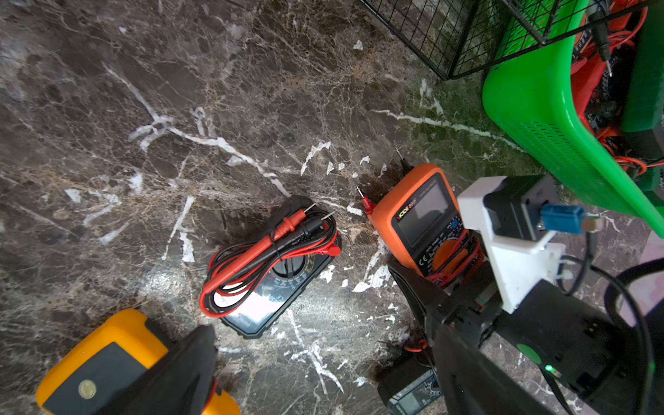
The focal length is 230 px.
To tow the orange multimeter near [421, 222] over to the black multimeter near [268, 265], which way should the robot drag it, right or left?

left

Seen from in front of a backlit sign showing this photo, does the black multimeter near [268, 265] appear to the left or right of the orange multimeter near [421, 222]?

left

